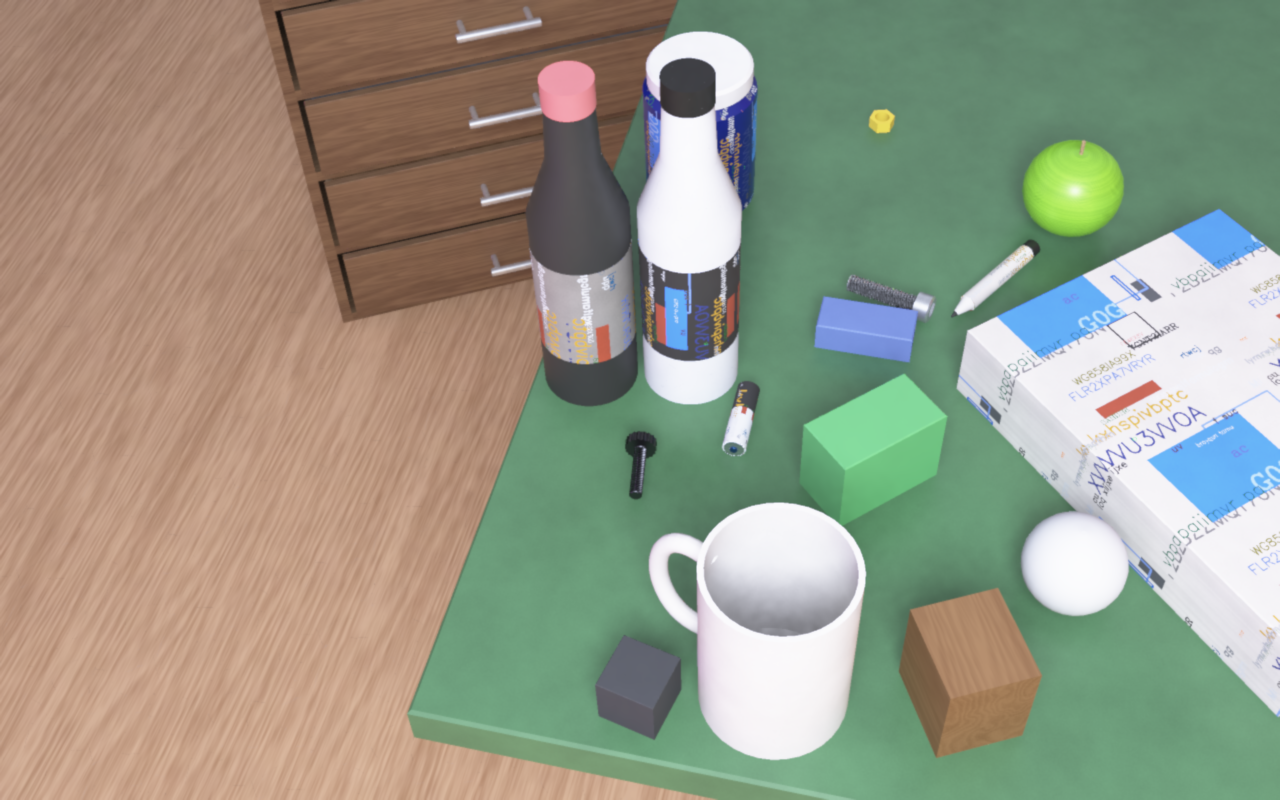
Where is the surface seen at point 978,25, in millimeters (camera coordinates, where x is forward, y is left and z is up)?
(1196, -269, 298)

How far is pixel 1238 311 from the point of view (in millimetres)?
908

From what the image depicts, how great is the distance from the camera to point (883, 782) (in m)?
0.774

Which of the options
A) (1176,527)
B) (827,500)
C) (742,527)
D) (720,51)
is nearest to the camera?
(742,527)

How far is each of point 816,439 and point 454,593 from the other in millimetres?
224

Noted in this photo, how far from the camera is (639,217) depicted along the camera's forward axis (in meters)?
0.856

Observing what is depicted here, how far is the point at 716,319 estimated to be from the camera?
894 mm

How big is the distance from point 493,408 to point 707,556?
125.7 cm

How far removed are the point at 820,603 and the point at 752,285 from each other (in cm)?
28.6

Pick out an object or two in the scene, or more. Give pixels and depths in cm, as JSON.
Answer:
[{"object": "bolt", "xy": [639, 453], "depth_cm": 90.5}, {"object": "block", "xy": [968, 672], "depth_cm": 74.5}]

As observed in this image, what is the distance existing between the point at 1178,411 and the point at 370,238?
1.313 meters

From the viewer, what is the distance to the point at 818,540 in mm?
758

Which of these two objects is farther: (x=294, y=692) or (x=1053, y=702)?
(x=294, y=692)

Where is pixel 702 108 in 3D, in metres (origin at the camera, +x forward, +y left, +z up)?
(0.792, -0.033, 0.153)

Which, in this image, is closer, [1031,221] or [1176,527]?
[1176,527]

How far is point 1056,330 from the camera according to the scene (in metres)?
0.903

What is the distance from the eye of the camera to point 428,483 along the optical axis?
189.5cm

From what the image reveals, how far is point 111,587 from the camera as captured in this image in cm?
180.7
